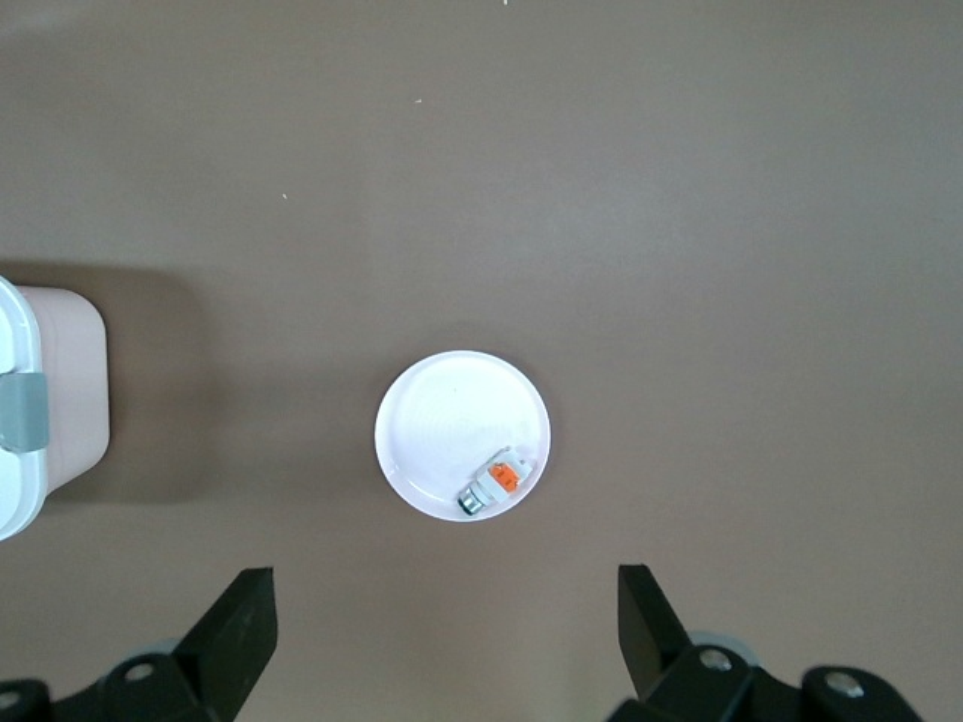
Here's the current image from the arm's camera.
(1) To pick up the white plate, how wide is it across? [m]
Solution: 0.185 m.
